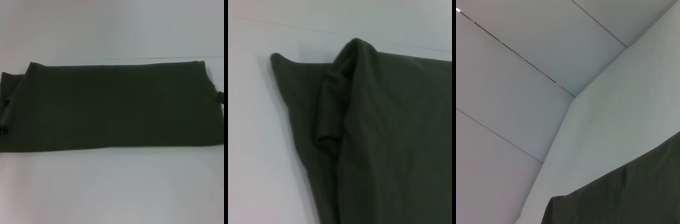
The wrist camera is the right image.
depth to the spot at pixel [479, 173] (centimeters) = 100.5
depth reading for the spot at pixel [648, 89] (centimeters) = 65.0
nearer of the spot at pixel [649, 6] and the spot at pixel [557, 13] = spot at pixel [649, 6]
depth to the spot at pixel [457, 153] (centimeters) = 99.8
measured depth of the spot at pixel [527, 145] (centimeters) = 114.7
